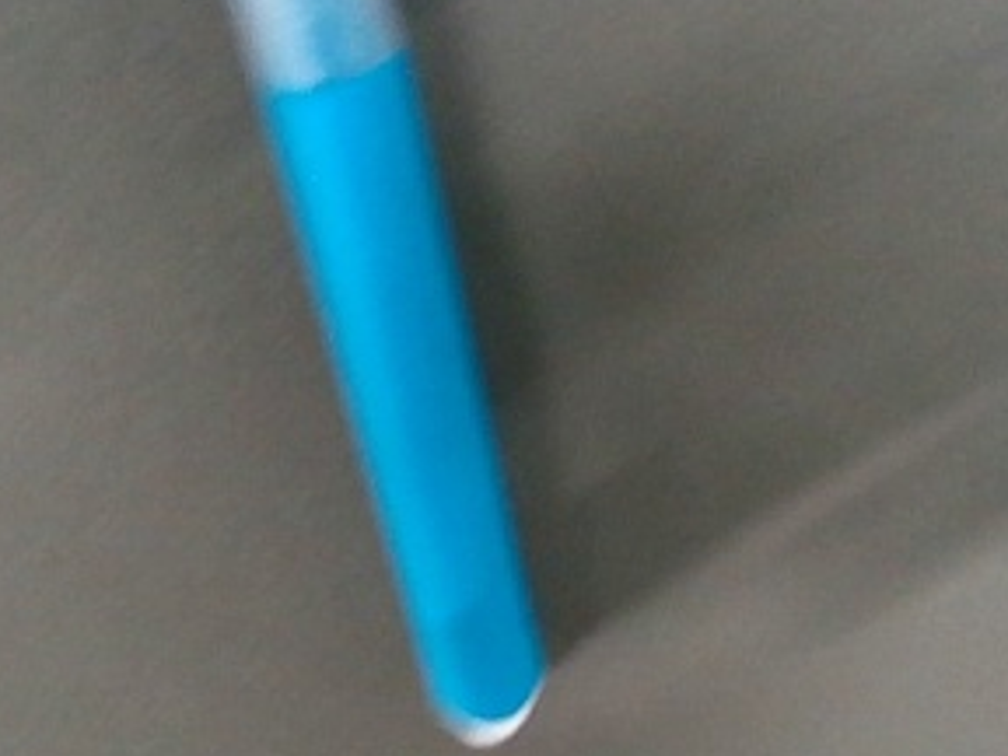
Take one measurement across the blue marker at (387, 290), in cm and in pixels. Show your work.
Physical size: about 1.6 cm
Endpoints: (321, 307), (456, 273)
Size in the image = sqrt((456 - 321)^2 + (307 - 273)^2) = 139 px
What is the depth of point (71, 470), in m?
0.182
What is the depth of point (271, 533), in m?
0.190
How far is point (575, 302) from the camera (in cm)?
17.1
